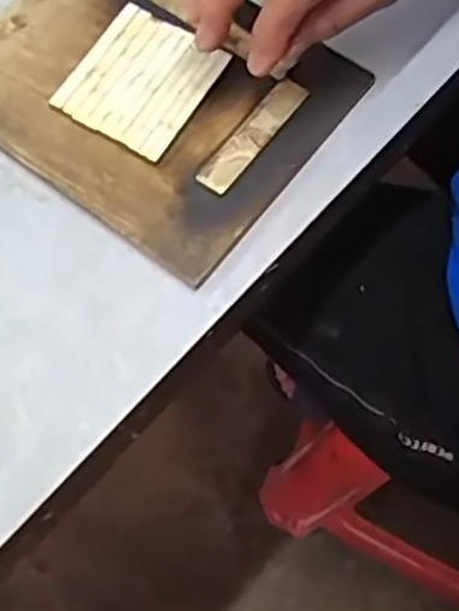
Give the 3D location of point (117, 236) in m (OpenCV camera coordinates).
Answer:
(-0.057, -0.035, 0.404)

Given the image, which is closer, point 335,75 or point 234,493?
point 335,75

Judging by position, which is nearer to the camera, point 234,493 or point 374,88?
point 374,88

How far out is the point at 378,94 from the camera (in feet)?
1.440

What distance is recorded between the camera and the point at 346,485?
0.782 metres

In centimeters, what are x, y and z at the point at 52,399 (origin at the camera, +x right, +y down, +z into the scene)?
(-8.4, 4.4, 37.8)

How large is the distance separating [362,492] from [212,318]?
17.06 inches

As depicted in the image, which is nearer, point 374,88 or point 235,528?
point 374,88

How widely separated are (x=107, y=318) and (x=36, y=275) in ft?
0.144

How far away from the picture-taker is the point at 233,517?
3.358ft

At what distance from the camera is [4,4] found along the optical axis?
0.460 meters

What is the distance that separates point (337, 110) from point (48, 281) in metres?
0.181

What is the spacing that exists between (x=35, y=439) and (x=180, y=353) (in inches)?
3.05

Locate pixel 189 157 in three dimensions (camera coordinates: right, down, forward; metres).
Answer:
(-0.021, -0.078, 0.418)

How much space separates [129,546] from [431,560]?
37.5cm

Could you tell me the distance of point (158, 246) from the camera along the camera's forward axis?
40.0 centimetres

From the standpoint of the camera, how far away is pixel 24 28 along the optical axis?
0.450 meters

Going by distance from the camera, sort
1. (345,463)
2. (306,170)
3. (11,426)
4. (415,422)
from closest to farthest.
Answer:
(11,426) → (306,170) → (415,422) → (345,463)

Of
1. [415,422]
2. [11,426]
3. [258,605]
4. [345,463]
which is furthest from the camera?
[258,605]

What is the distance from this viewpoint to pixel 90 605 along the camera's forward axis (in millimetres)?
986

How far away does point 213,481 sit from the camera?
104.0 cm

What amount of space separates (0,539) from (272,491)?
2.308ft

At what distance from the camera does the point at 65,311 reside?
0.394m
